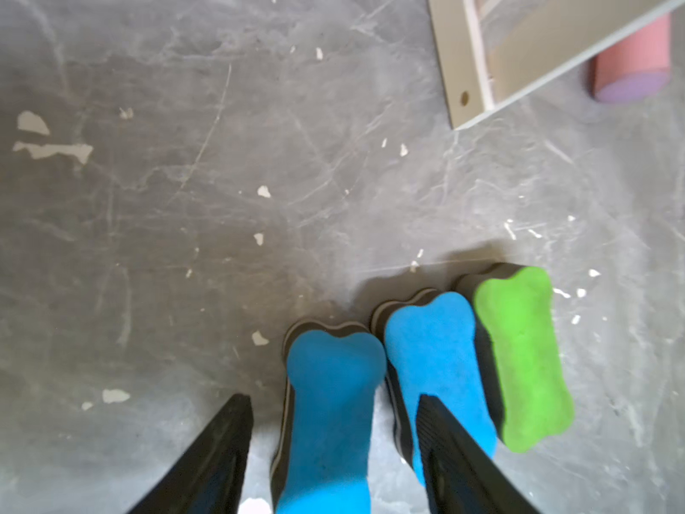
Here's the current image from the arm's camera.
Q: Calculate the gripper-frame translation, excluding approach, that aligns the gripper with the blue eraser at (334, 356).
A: 2 millimeters to the right, 9 millimeters up
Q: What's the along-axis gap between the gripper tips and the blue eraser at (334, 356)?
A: 14 millimeters
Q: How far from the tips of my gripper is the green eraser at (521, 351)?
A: 84 millimeters
